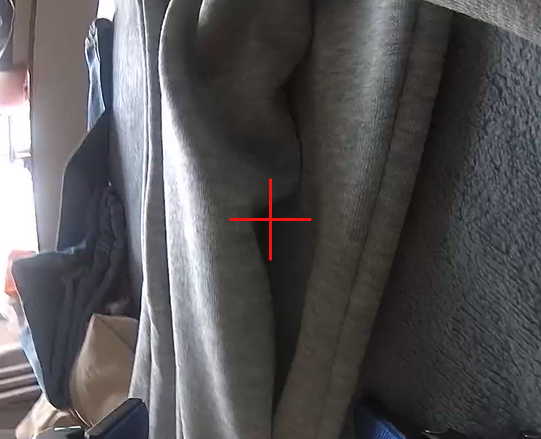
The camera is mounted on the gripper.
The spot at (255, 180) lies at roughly 14 cm from the camera.
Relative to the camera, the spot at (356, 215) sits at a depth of 12 cm.
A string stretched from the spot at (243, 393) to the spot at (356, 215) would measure 7 cm.
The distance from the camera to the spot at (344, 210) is 13 cm.
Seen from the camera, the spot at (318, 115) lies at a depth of 14 cm.
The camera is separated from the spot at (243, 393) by 15 cm.
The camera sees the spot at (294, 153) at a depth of 15 cm.
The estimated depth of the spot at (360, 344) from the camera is 13 cm.
